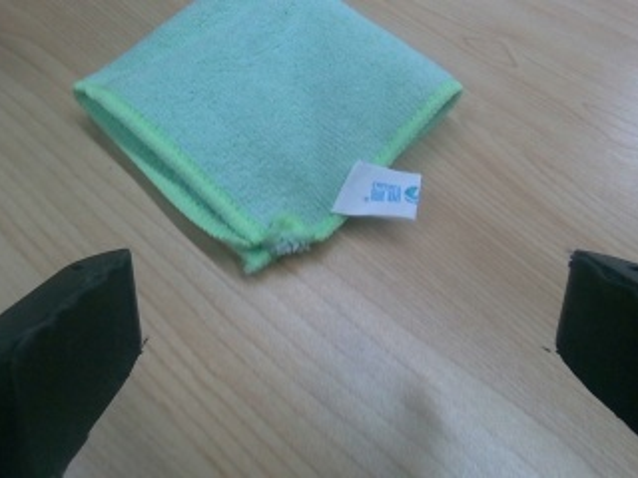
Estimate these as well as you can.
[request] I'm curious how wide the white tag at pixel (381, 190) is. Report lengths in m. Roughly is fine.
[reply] approximately 0.02 m
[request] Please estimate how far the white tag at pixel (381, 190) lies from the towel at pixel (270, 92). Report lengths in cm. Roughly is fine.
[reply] approximately 6 cm
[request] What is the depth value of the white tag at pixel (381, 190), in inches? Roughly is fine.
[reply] approximately 6 in
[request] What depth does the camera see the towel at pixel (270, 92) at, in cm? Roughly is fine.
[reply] approximately 18 cm
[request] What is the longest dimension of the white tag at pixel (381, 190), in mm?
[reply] approximately 28 mm
